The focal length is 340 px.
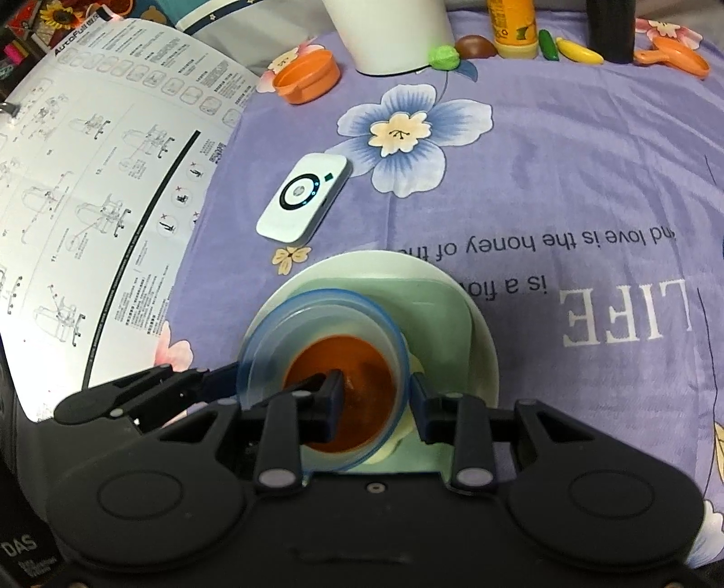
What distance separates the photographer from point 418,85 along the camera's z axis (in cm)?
32.8

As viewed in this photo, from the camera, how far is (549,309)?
0.643ft

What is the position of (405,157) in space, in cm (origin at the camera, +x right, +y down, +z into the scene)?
(2.8, -13.0, 28.8)

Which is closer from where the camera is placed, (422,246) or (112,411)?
(112,411)

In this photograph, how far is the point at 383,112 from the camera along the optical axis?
326 mm

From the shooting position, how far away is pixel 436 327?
202 mm

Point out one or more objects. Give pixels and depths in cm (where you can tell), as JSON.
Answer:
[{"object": "printed sheet", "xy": [91, 190]}, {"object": "plate", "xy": [462, 317], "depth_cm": 19.4}, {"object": "orange bowl", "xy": [362, 362], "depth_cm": 15.9}]

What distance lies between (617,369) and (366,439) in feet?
0.516

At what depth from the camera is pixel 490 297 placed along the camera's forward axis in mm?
214

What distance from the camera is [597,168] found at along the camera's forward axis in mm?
217

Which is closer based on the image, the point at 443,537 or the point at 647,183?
the point at 443,537

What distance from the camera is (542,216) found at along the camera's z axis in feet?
0.725

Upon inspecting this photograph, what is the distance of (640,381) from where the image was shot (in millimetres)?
156

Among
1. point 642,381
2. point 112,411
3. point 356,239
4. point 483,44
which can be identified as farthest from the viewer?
point 483,44

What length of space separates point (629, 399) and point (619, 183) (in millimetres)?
167

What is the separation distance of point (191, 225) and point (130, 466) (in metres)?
0.429

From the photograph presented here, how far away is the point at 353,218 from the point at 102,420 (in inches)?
9.33

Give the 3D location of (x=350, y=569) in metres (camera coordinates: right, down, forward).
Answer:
(-0.003, 0.038, 0.036)
